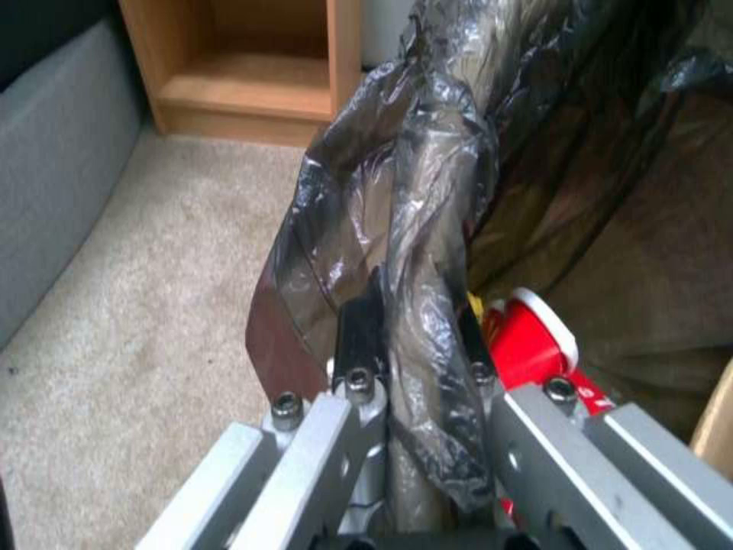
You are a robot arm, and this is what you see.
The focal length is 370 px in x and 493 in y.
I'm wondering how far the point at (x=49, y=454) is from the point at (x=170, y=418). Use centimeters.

12.4 cm

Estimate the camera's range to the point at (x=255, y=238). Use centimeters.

61.5 cm

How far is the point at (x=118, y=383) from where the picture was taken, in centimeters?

46.1 cm

